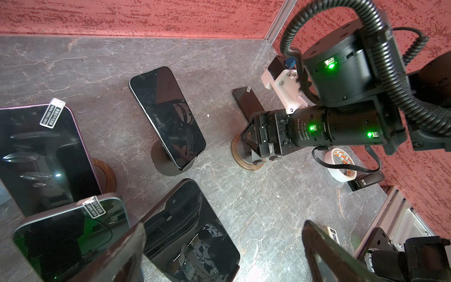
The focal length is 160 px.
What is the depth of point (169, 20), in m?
0.479
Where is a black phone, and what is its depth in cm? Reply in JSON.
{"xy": [154, 86], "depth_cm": 23.6}
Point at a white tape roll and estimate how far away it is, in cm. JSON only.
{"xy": [337, 153], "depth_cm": 49.7}
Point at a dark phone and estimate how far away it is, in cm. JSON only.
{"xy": [246, 99], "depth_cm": 47.0}
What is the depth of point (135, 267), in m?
0.085
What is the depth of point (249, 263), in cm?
28.5
